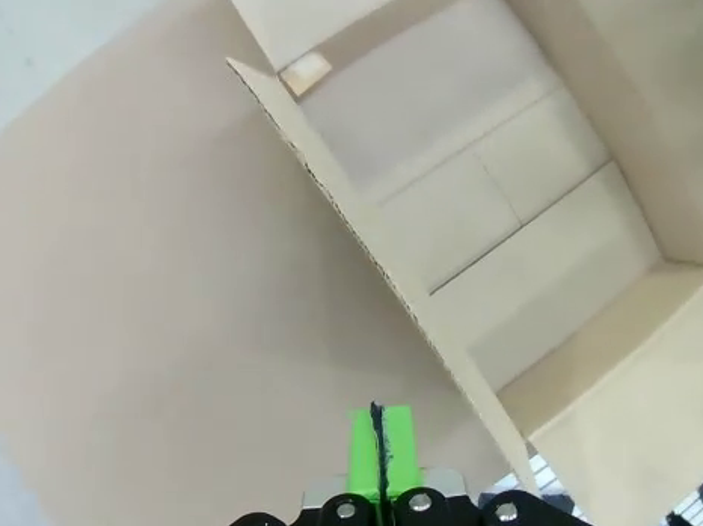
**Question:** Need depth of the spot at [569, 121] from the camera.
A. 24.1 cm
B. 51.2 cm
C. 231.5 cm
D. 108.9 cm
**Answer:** B.

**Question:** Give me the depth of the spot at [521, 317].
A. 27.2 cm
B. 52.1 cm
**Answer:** B.

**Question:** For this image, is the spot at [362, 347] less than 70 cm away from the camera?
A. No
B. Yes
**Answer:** B.

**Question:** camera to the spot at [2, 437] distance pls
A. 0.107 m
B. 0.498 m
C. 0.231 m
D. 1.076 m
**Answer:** B.

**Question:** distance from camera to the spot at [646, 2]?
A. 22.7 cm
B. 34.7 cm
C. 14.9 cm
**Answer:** B.

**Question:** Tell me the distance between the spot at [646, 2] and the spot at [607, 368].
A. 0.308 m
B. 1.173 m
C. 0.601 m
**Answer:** A.

